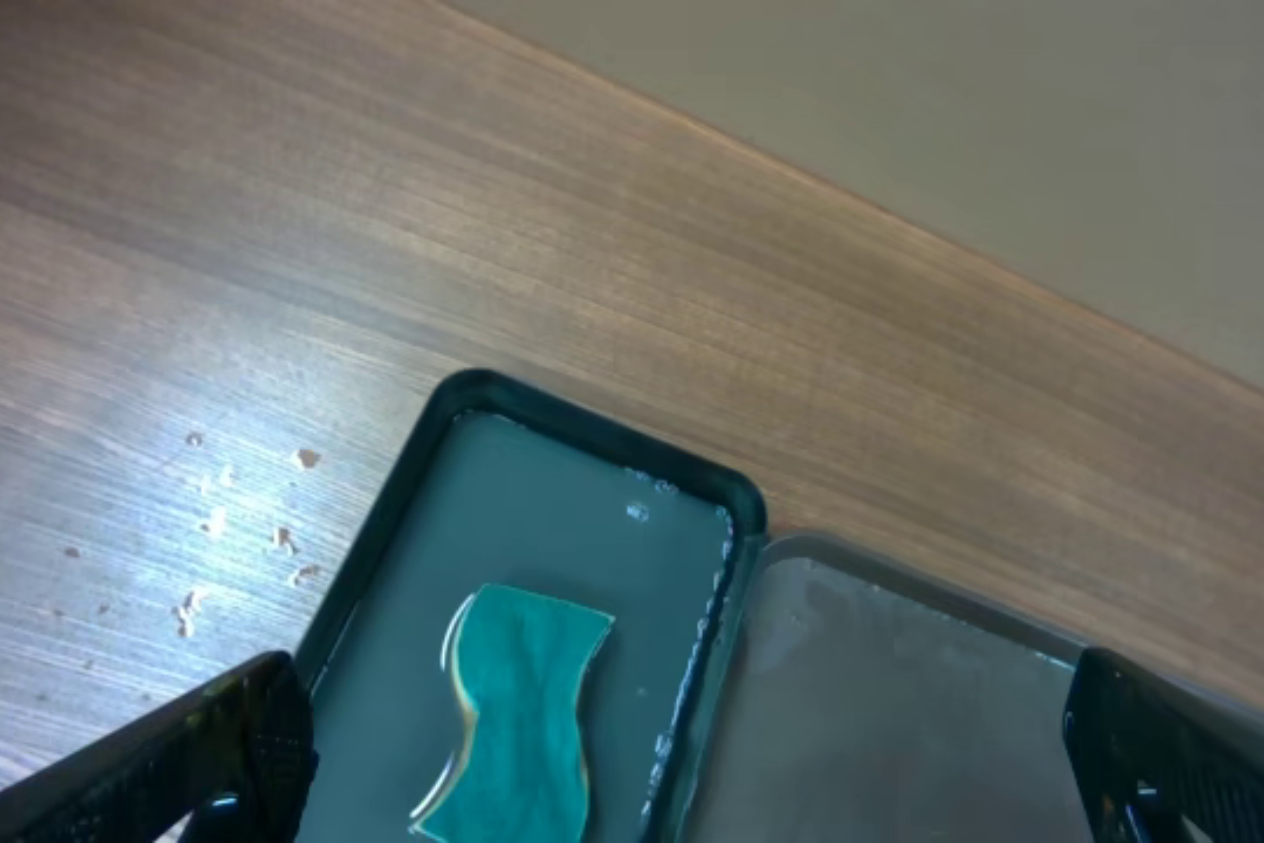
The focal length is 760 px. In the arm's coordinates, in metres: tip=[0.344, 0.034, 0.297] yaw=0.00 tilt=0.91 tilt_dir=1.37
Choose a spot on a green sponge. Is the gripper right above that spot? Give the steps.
Green sponge: pixel (525, 640)
Spot straight below the gripper: (530, 743)
Offset right in the picture: about -0.007 m
Offset up in the picture: about 0.045 m
Picture right, in the arm's axes = (cos(yaw), sin(yaw)) = (cos(0.00), sin(0.00)) = (1.000, 0.000)
Picture up, in the arm's axes = (-sin(yaw), cos(yaw)) = (0.000, 1.000)
Move = offset right * picture right + offset up * picture up = -0.007 * (1.000, 0.000) + 0.045 * (0.000, 1.000) = (-0.007, 0.045) m
Target = tip + move = (0.344, 0.034) + (-0.007, 0.045) = (0.337, 0.079) m
Length of the move = sqrt((-0.007)^2 + 0.045^2) = 0.046 m
Lined up (within 0.02 m)? 0.046 >= 0.02, so no
